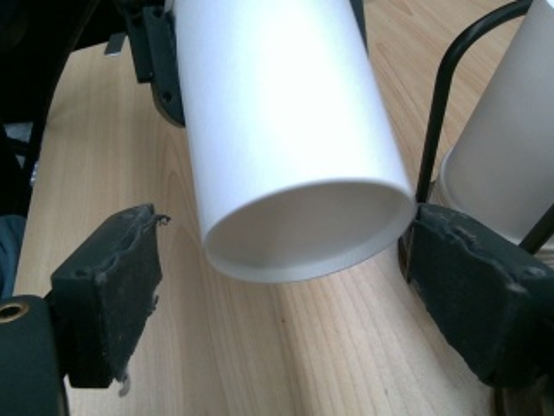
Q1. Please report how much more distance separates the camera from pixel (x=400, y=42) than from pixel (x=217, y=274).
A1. 134 millimetres

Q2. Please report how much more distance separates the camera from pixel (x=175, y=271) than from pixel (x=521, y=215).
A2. 89 millimetres

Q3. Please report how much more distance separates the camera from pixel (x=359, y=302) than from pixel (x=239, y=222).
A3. 137 millimetres

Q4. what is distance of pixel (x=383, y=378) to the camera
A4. 199 millimetres

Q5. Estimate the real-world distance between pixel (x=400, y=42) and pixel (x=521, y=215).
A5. 276 millimetres

